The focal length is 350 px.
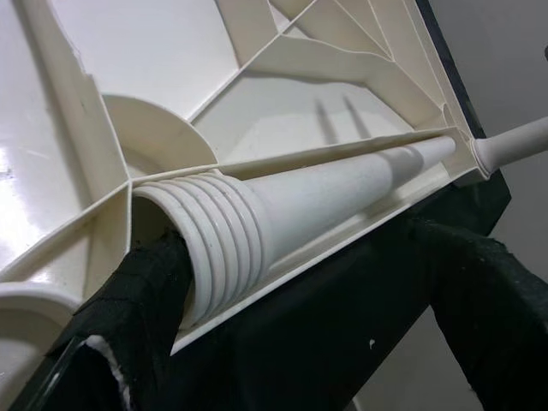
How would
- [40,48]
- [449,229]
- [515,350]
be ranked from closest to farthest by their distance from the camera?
[515,350], [449,229], [40,48]

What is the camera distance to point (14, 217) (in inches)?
4.12

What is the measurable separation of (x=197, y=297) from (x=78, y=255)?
1.75 inches

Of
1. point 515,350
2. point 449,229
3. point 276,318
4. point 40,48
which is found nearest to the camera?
point 515,350

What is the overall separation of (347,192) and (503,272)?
0.300 ft

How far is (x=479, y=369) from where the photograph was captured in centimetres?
7.2

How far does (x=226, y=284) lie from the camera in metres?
0.098

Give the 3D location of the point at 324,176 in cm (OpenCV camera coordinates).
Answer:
(2.0, -1.3, 15.0)

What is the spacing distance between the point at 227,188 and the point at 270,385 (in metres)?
0.117

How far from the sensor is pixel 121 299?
0.064m

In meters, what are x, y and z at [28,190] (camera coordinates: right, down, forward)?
(-0.079, -0.005, 0.109)

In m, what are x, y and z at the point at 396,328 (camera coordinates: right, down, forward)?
(0.088, 0.089, 0.255)

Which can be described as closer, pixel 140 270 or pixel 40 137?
pixel 140 270

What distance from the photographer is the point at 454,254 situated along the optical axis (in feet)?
0.271

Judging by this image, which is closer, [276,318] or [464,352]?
[464,352]

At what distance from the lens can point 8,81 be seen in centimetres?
11.7

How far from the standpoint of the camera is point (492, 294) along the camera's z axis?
70 mm

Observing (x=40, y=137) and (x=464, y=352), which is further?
(x=40, y=137)

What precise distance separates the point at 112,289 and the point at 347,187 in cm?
11.4

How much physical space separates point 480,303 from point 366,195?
0.341 feet

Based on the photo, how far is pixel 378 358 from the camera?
0.234 meters

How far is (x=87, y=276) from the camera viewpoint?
0.337 feet

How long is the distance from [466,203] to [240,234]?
0.429 m
